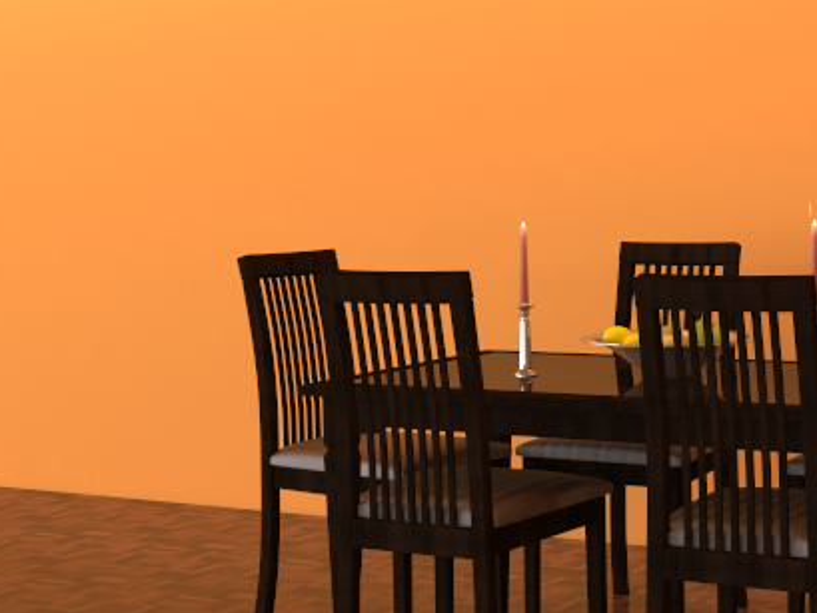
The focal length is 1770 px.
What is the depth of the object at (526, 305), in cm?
332.9
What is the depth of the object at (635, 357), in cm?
328.7
